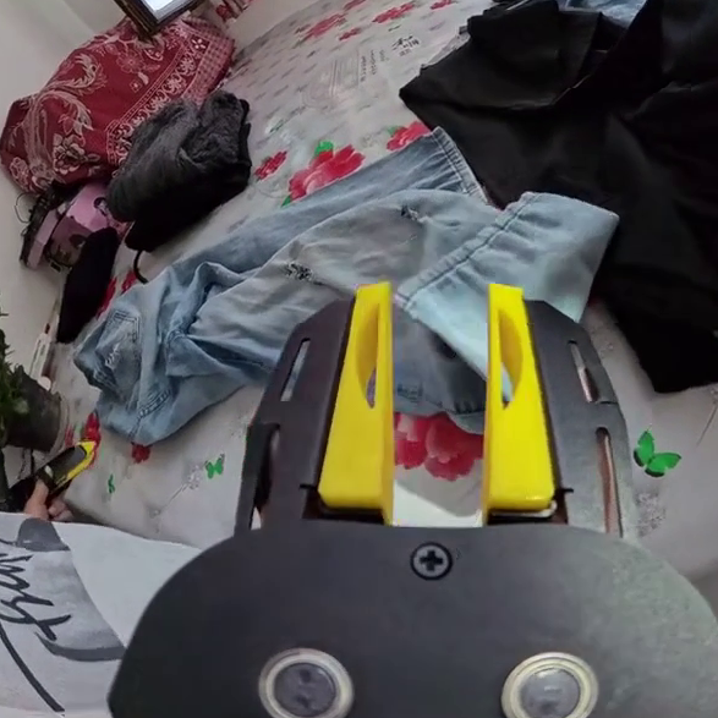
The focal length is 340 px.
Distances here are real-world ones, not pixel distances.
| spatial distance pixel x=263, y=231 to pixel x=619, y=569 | 54.7 centimeters |
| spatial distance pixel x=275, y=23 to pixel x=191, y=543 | 207.2 centimeters |
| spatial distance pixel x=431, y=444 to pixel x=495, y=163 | 34.4 centimeters |
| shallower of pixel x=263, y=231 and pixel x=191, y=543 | Pixel x=191, y=543 |
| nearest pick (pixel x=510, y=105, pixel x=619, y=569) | Pixel x=619, y=569 |
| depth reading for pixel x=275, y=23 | 119.8 centimeters |
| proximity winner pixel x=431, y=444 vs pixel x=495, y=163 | Pixel x=431, y=444 |
